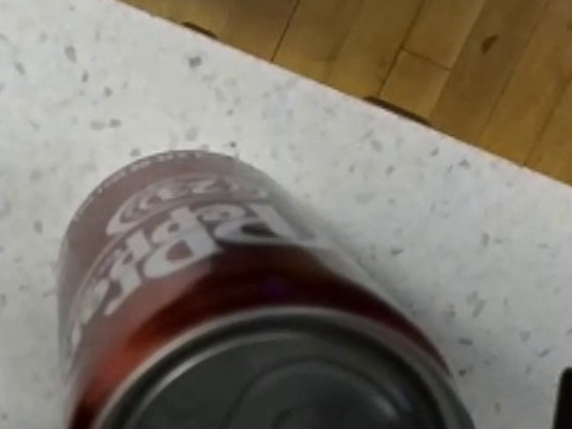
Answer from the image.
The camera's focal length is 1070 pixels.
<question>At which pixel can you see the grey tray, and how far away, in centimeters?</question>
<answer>I can't find the grey tray in this picture.</answer>
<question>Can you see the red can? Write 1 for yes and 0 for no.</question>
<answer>1</answer>
